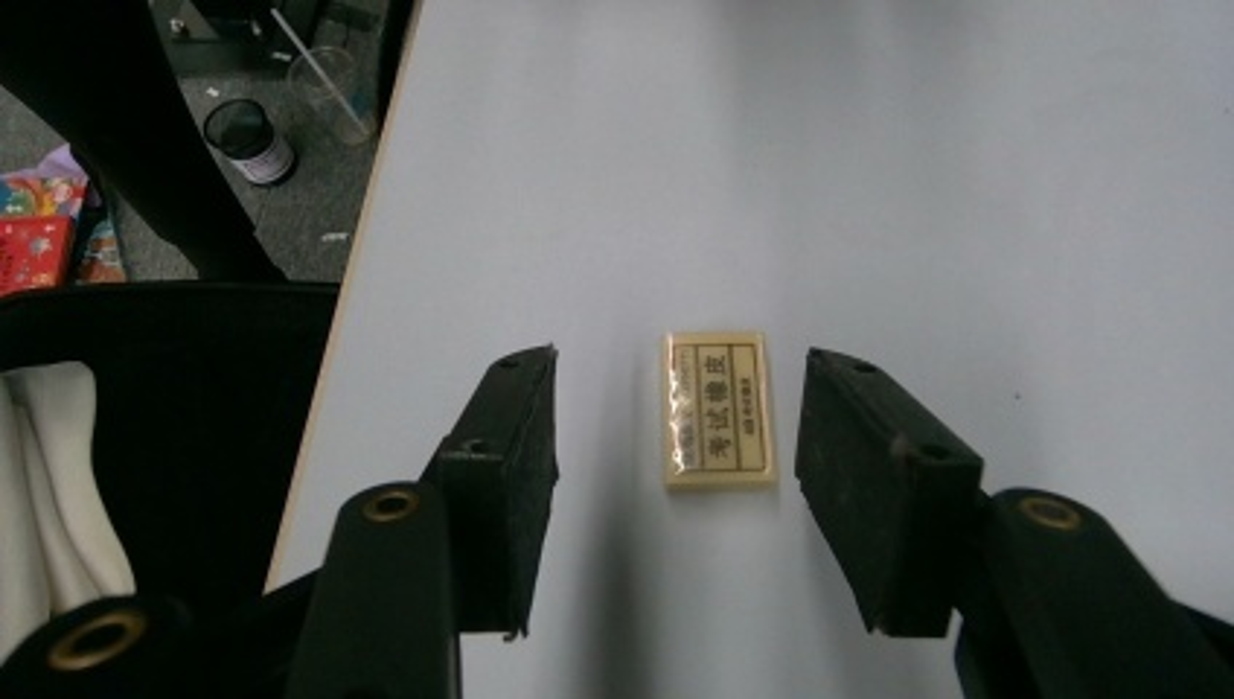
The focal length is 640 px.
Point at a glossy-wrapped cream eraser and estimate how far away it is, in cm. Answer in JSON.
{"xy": [717, 415], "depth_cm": 13.2}
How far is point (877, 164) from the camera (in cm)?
16.6
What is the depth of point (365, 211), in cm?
17.0
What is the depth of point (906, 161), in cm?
16.6
